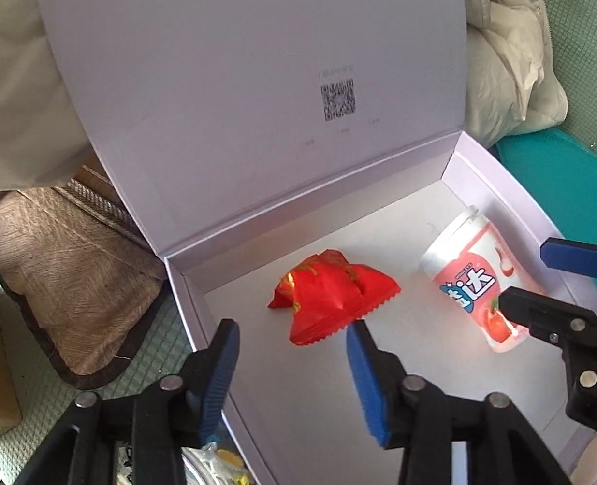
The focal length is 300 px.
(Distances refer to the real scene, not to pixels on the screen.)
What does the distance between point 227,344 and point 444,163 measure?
207mm

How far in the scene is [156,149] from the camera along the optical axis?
0.371 ft

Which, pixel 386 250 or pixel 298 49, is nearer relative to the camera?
pixel 298 49

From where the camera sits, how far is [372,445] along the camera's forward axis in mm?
142

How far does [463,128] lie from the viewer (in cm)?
19.3

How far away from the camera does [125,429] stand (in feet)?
0.194

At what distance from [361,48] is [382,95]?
31 millimetres

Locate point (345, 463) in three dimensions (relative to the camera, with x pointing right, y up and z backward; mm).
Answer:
(28, -130, -137)

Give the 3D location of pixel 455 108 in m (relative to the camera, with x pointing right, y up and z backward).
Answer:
(0.113, 0.096, -0.177)

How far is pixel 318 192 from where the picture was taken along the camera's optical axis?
169 mm

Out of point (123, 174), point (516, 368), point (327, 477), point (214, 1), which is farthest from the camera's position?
point (516, 368)

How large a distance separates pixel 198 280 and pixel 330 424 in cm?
11.9

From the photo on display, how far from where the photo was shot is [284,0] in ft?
0.315

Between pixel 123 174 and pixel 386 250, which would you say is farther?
pixel 386 250

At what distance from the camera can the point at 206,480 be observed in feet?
0.351

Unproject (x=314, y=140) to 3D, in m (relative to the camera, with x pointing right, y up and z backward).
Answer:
(0.009, 0.052, -0.146)

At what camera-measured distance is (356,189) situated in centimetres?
18.5

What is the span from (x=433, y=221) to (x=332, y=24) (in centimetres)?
16.1

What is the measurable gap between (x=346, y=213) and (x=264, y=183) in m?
0.073

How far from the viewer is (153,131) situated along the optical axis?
0.108 metres

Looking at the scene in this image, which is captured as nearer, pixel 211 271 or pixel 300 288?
pixel 300 288

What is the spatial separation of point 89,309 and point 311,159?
0.172 m

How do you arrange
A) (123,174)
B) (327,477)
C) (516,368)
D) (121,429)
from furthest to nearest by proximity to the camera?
(516,368) > (327,477) > (123,174) > (121,429)
